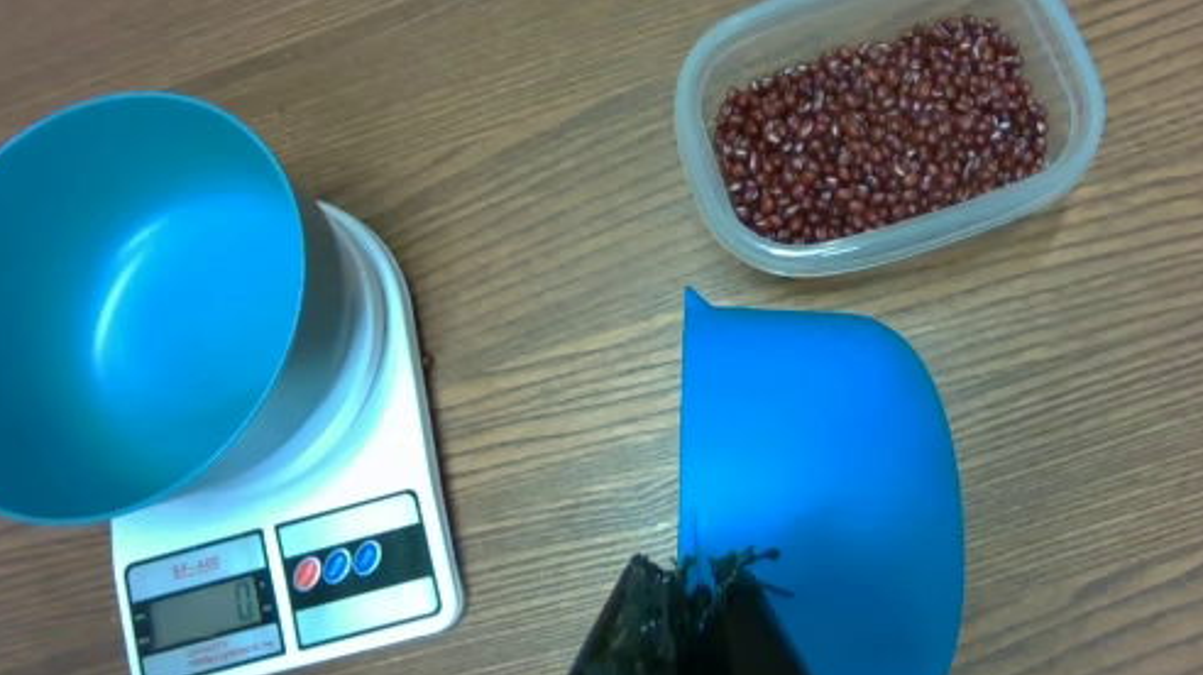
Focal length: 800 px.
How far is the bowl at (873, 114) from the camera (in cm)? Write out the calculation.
Physical size ≈ 16.2 cm
Endpoints: (687, 177), (1084, 45)
Apparent size = sqrt((1084 - 687)^2 + (177 - 45)^2) = 418 px
Depth = focal length * physical size / apparent size = 800 * 16.2 / 418 = 31.0 cm
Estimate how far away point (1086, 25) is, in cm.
38.5
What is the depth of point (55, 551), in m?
0.382
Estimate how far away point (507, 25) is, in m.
0.423
